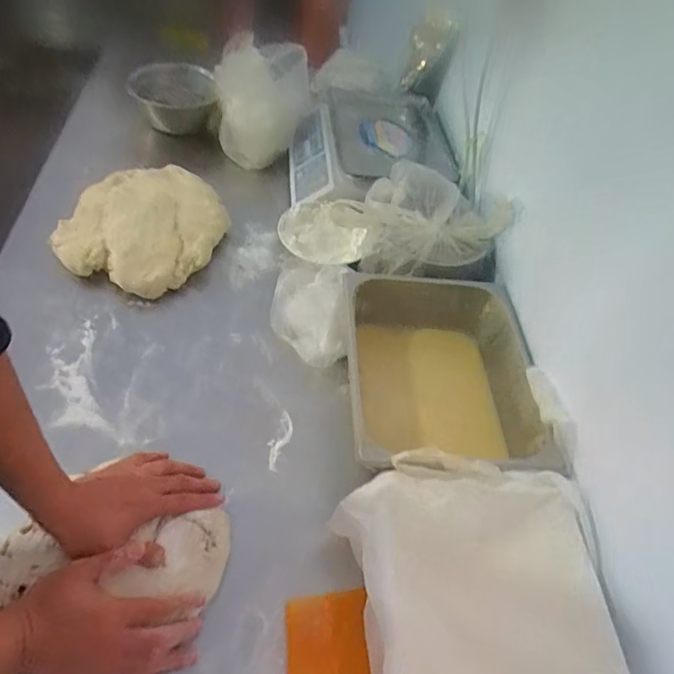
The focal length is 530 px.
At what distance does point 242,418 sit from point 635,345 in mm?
621

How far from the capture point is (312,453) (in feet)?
2.396

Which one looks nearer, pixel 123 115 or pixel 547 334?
pixel 547 334

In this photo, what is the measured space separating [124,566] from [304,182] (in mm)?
838

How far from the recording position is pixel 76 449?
0.703 metres

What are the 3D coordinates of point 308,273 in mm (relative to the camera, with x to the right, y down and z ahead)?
(-48, -105, 887)

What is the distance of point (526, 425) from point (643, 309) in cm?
24.3

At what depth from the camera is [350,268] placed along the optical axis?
0.890 meters

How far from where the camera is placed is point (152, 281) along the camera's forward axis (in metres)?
0.904

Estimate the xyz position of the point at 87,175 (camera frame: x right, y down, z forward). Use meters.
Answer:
(-0.561, -0.362, 1.200)

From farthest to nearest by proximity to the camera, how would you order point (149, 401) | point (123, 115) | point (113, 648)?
point (123, 115) > point (149, 401) > point (113, 648)

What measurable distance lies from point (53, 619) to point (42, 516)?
0.320 feet

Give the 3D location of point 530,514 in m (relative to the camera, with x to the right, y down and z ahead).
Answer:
(0.223, 0.203, 0.613)

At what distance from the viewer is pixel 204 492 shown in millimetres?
649

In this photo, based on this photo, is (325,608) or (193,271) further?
(193,271)

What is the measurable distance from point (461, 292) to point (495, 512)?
0.353 metres

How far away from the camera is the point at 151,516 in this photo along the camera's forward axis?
60.3cm

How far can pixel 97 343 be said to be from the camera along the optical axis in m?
0.825

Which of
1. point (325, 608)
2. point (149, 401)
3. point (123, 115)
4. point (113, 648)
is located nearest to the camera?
point (113, 648)

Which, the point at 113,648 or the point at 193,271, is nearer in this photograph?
the point at 113,648

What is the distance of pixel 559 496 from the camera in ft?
2.074

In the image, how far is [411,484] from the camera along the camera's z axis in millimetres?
607

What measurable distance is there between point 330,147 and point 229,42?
424mm
